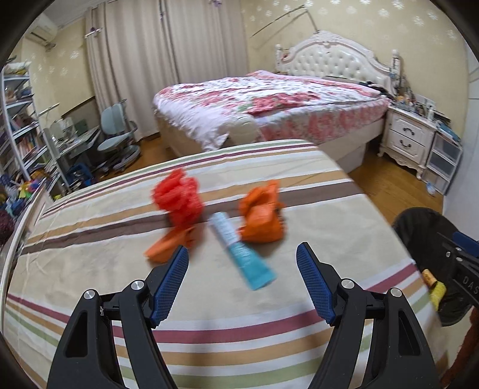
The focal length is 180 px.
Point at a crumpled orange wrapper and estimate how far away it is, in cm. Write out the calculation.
Pixel: (263, 215)
Edges: (258, 186), (262, 243)
Size in pixels = sqrt((262 - 258)^2 + (243 - 186)^2) = 57 px
Physical size: about 5.7 cm
Distance = focal length * physical size / size in pixels = 180 * 5.7 / 57 = 18.0 cm
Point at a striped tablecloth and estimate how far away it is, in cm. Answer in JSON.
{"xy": [210, 317], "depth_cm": 13.0}
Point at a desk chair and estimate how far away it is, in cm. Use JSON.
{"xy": [117, 135], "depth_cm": 189.9}
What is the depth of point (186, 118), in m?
0.773
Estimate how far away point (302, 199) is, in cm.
22.6
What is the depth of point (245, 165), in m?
0.303
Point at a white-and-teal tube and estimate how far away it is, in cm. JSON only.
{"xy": [253, 265], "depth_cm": 16.0}
